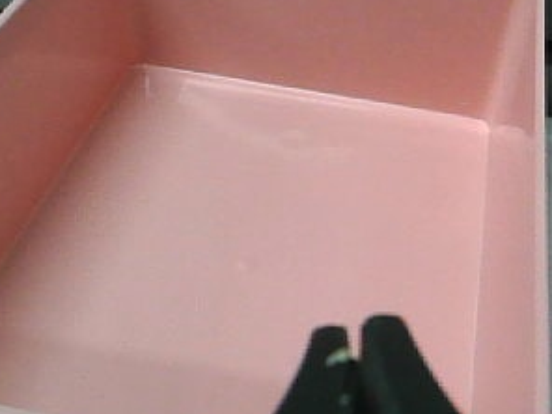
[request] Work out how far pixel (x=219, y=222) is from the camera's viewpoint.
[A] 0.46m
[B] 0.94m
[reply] [A]
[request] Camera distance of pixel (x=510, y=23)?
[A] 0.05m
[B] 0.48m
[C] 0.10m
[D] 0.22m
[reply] [B]
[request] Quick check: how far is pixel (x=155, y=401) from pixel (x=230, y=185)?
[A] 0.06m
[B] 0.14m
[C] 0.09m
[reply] [B]
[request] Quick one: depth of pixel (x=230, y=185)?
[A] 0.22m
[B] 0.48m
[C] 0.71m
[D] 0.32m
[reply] [B]
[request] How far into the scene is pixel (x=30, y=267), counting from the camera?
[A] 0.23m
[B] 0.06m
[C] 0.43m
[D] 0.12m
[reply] [C]
